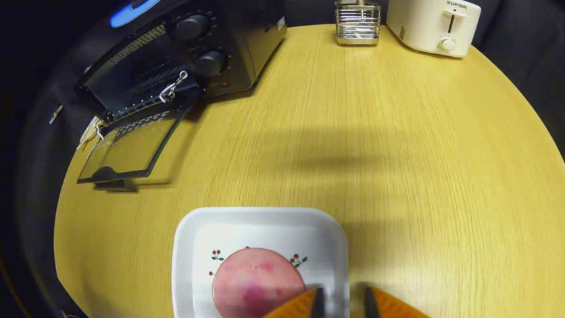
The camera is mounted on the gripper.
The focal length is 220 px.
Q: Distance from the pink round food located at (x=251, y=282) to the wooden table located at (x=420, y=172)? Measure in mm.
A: ~189 mm
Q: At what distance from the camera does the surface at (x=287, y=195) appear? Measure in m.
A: ~0.20 m
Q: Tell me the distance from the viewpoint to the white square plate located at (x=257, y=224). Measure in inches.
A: ~7 in
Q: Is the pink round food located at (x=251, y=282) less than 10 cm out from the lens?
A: no
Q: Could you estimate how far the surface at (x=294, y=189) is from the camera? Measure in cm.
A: ~20 cm
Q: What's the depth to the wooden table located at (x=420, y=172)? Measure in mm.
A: ~174 mm
